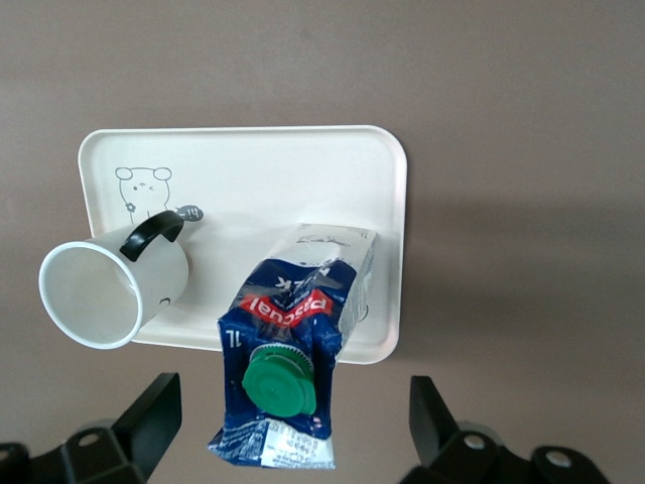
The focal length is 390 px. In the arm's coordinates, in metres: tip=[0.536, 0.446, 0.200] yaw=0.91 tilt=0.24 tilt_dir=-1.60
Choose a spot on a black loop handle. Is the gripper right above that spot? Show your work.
Black loop handle: at (166, 224)
Spot straight below the gripper: (300, 382)
Offset right in the picture ≈ -0.152 m
Offset up in the picture ≈ 0.033 m
Picture right, in the arm's axes = (cos(yaw), sin(yaw)) = (cos(0.91), sin(0.91)) = (0.614, 0.790)
Picture up, in the arm's axes = (-sin(yaw), cos(yaw)) = (-0.790, 0.614)
Move = offset right * picture right + offset up * picture up = -0.152 * (0.614, 0.790) + 0.033 * (-0.790, 0.614) = (-0.119, -0.100) m
Target = tip + move = (0.536, 0.446) + (-0.119, -0.100) = (0.417, 0.346) m
Length of the move = sqrt((-0.119)^2 + (-0.100)^2) = 0.155 m
Lined up (within 0.02 m)? 0.155 >= 0.02, so no
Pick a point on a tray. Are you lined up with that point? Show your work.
Tray: at (243, 184)
Spot straight below the gripper: (300, 382)
Offset right in the picture ≈ -0.101 m
Offset up in the picture ≈ 0.062 m
Picture right, in the arm's axes = (cos(yaw), sin(yaw)) = (cos(0.91), sin(0.91)) = (0.614, 0.790)
Picture up, in the arm's axes = (-sin(yaw), cos(yaw)) = (-0.790, 0.614)
Move = offset right * picture right + offset up * picture up = -0.101 * (0.614, 0.790) + 0.062 * (-0.790, 0.614) = (-0.111, -0.042) m
Target = tip + move = (0.536, 0.446) + (-0.111, -0.042) = (0.425, 0.404) m
Length of the move = sqrt((-0.111)^2 + (-0.042)^2) = 0.119 m
Lined up (within 0.02 m)? 0.119 >= 0.02, so no
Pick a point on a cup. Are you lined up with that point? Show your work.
Cup: at (104, 284)
Spot straight below the gripper: (300, 382)
Offset right in the picture ≈ -0.232 m
Offset up in the picture ≈ -0.031 m, ignoring height (the point only appears above the landing spot because of the viewpoint)
Picture right, in the arm's axes = (cos(yaw), sin(yaw)) = (cos(0.91), sin(0.91)) = (0.614, 0.790)
Picture up, in the arm's axes = (-sin(yaw), cos(yaw)) = (-0.790, 0.614)
Move = offset right * picture right + offset up * picture up = -0.232 * (0.614, 0.790) + (-0.031) * (-0.790, 0.614) = (-0.118, -0.202) m
Target = tip + move = (0.536, 0.446) + (-0.118, -0.202) = (0.418, 0.244) m
Length of the move = sqrt((-0.118)^2 + (-0.202)^2) = 0.234 m
Lined up (within 0.02 m)? 0.234 >= 0.02, so no
